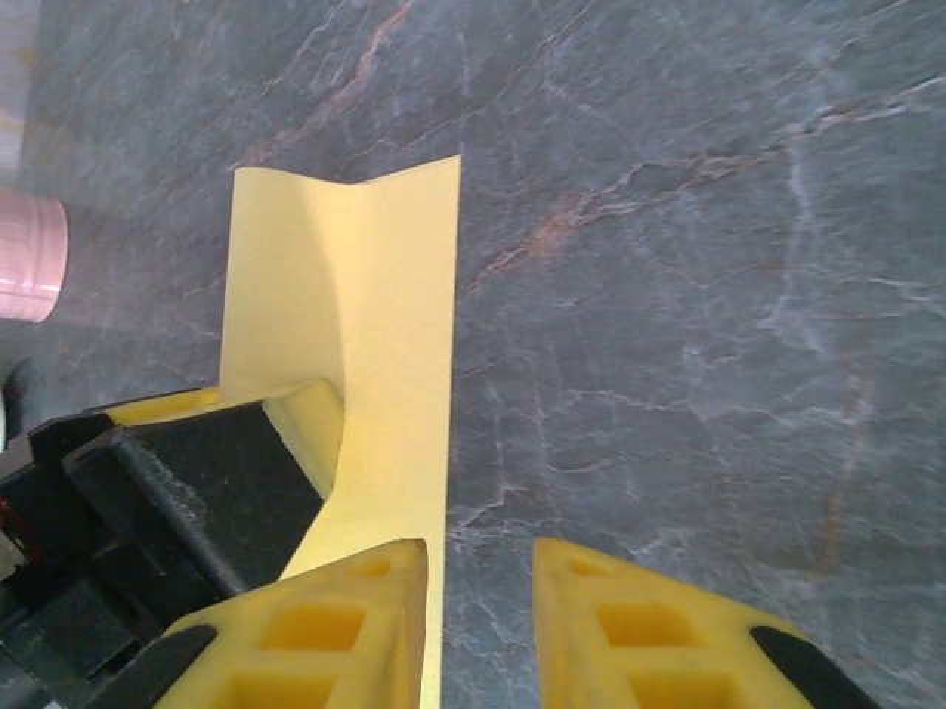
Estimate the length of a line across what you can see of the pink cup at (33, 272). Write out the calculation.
Actual size ≈ 8.6 cm
Edge pixels: (33, 197), (33, 321)
Size in the image = 321 − 197 = 124 px
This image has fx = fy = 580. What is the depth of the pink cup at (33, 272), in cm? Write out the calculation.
Depth = focal length × actual size ÷ size in the image = 580 × 8.6 ÷ 124 = 40.2 cm
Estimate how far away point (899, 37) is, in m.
0.115
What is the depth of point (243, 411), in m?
0.156
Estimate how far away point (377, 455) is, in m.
0.193
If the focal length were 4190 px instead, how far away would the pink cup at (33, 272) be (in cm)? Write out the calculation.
Depth = focal length × actual size ÷ size in the image = 4190 × 8.6 ÷ 124 = 290.6 cm
